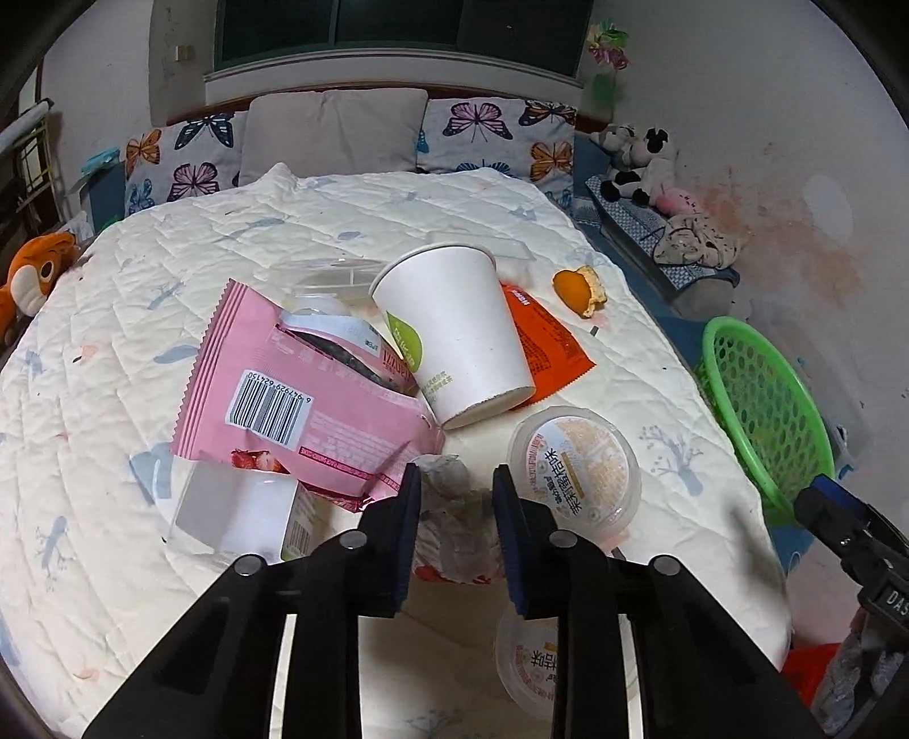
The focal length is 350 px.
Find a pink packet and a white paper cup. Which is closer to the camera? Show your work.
Pink packet: pixel (266, 401), depth ≈ 11.5 cm
White paper cup: pixel (440, 298), depth ≈ 16.4 cm
Comparison: 11.5 < 16.4
Closer to the camera: pink packet
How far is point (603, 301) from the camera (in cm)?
27.8
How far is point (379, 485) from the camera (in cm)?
13.8
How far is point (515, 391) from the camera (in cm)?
15.9
